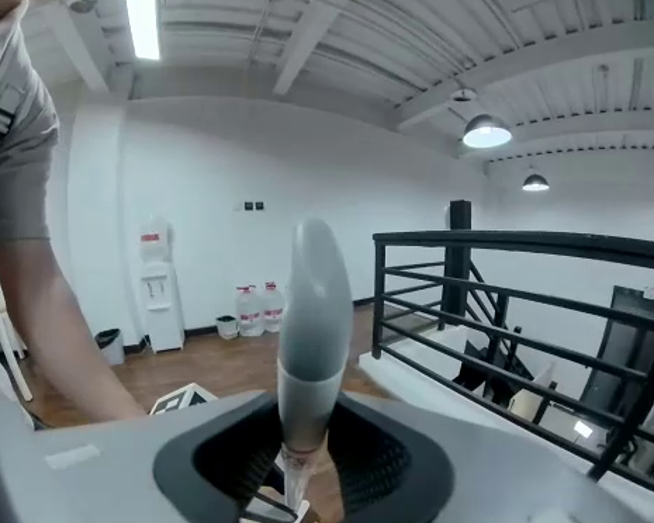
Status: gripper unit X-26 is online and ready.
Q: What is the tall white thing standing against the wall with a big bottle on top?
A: A water dispenser
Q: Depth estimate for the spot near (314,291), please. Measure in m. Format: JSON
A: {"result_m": 0.06}
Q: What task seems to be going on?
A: Handling a grey and white rounded object with a gripper
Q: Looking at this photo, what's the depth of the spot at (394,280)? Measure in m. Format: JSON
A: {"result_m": 3.32}
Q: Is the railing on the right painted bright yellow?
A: No, the railing is black.
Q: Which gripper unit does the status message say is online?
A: The status message says gripper unit X-26 is online.
